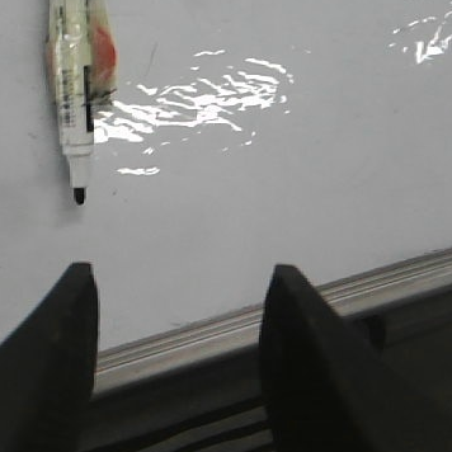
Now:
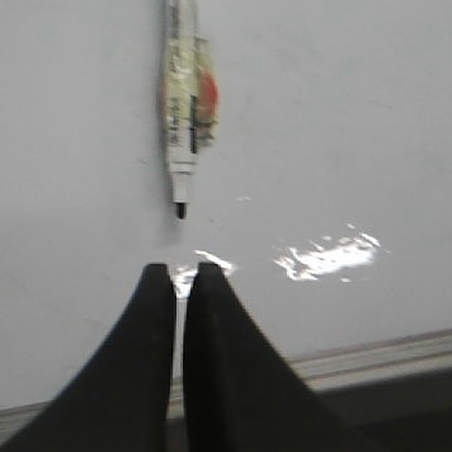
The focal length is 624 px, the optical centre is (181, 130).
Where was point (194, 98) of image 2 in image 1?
[88, 68]
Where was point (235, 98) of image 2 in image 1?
[136, 54]
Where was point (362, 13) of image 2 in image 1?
out of view
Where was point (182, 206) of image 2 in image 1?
[80, 191]
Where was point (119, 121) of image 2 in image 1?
[1, 90]
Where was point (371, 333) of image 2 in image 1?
hidden
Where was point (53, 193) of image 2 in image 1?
out of view
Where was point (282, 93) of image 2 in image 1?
[189, 44]
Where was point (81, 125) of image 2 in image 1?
out of view
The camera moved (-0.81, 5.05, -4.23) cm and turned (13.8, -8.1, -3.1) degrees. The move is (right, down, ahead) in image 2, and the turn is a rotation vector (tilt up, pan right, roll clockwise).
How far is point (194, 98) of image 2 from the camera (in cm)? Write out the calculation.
Match in image 1: (88, 68)
Lens distortion: small
Without the rotation = (88, 68) rotated by (-13.8, 8.1, 3.1) degrees = (176, 217)
Disparity in y = 217 - 98 = 119 px
Pixels from centre = 217 - 130 = 87 px
Depth = (focal length · move down - pixels from centre · move ahead) / disparity = (624 · 5.05 - 87 · (-4.23)) / 119 = (3151.2 - (-368.01)) / 119 = 3519.21 / 119 = 29.6 cm
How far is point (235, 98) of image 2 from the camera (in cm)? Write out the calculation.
Match in image 1: (136, 54)
Lens distortion: small
Without the rotation = (136, 54) rotated by (-13.8, 8.1, 3.1) degrees = (225, 205)
Disparity in y = 205 - 98 = 107 px
Pixels from centre = 205 - 130 = 75 px
Depth = (focal length · move down - pixels from centre · move ahead) / disparity = (624 · 5.05 - 75 · (-4.23)) / 107 = (3151.2 - (-317.25)) / 107 = 3468.45 / 107 = 32.4 cm
